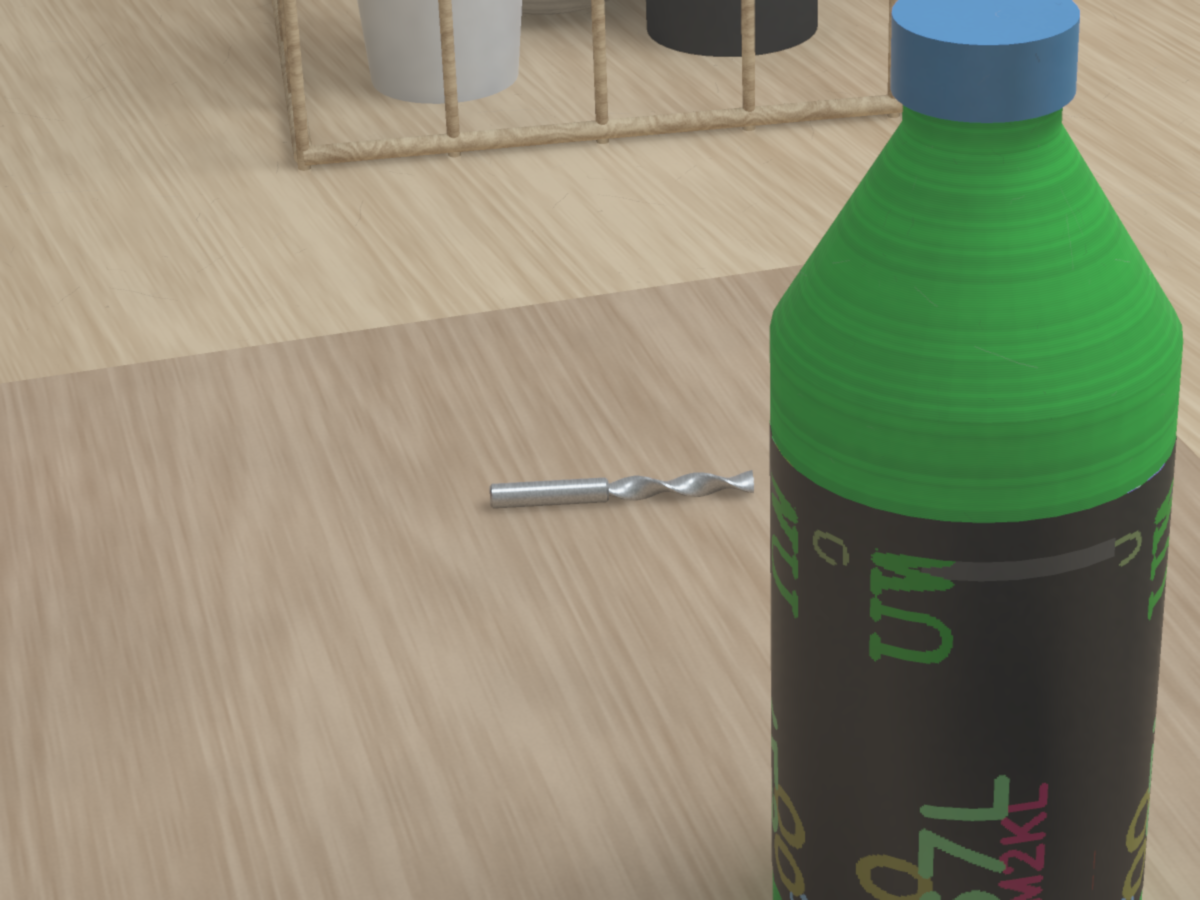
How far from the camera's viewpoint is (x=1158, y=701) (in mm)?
600

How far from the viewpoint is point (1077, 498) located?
45.3cm

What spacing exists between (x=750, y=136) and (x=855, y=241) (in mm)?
435

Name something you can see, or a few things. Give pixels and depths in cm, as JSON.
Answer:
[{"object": "bottle", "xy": [970, 496], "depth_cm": 45.0}]

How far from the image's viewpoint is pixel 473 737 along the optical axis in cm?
59.7

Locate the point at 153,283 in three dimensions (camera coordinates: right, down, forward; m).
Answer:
(-0.129, -0.048, 0.805)

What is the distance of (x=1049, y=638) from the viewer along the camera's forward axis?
464mm

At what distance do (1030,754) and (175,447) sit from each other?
30.7 cm

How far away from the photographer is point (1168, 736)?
1.932ft

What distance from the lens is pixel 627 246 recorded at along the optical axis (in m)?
0.817

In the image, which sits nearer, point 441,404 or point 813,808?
point 813,808

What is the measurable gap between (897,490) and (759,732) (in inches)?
5.99

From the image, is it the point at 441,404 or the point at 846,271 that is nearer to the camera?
the point at 846,271

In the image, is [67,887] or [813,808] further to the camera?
[67,887]

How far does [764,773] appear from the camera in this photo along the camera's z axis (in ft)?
1.910

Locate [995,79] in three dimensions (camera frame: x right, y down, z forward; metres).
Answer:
(0.062, -0.058, 0.437)

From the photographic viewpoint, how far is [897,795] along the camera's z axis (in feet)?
1.582

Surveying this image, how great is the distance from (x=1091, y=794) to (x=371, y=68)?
0.511 metres
